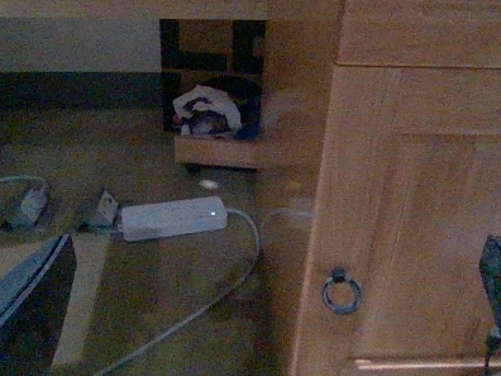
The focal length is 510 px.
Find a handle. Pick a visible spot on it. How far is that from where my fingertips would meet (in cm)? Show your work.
Where the fingertips would meet: pixel (265, 251), depth ≈ 10.0 cm
Handle: pixel (339, 276), depth ≈ 53.4 cm
Ahead = object depth - fingertip depth = 53.4 - 10.0 = 43.4 cm
Right of the fingertips ≈ 11.3 cm
Down from the fingertips ≈ 12.5 cm
Total distance = √(ahead² + right² + down²) = √(43.4² + 11.3² + 12.5²) = 46.6 cm
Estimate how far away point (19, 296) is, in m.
0.08
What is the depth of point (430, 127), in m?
0.46
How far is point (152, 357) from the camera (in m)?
0.78
